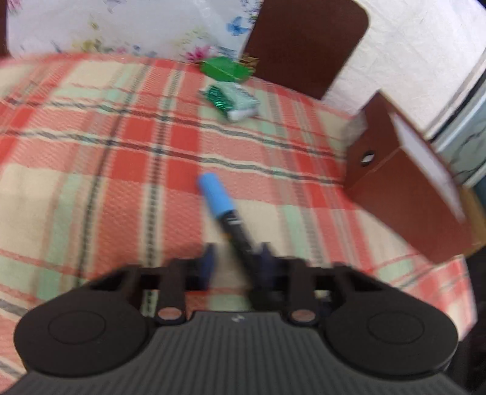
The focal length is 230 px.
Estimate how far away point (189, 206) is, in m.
0.17
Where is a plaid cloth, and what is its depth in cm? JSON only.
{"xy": [91, 152], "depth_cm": 16.4}
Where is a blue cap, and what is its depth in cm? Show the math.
Location: (216, 194)
Edge pixels: (204, 199), (225, 188)
Span in the image = sqrt((225 - 204)**2 + (199 - 188)**2) = 24 px
True span ~ 1.8 cm
Distance = focal length * true span / span in the image = 230 * 1.8 / 24 = 17.2 cm
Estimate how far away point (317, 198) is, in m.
0.24
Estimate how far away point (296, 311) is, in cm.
6.2
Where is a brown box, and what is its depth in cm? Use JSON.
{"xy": [410, 194], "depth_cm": 21.9}
